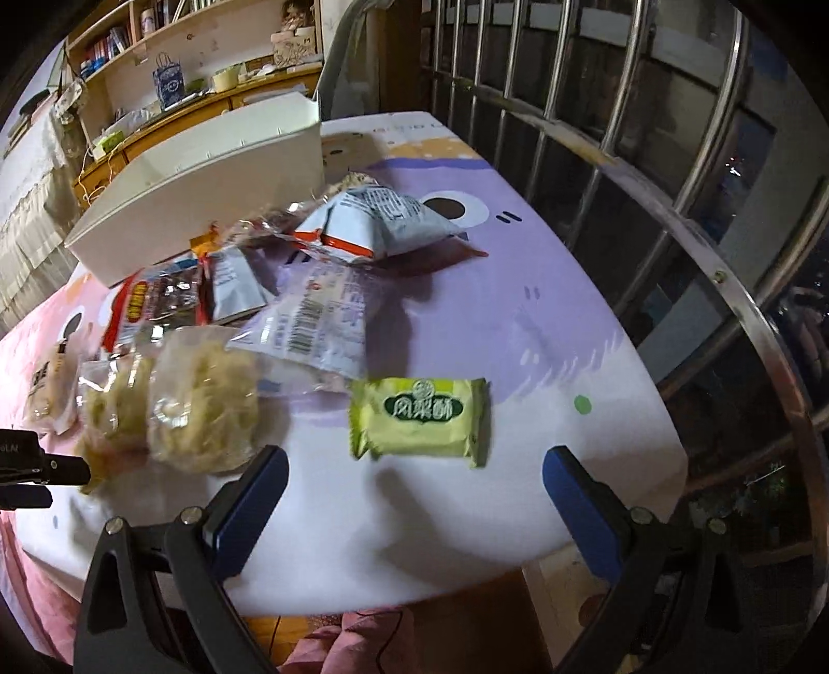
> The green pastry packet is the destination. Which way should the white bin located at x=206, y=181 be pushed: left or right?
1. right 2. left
1
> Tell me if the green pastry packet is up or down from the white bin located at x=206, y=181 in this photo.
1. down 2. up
1
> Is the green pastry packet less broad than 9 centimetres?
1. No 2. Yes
2
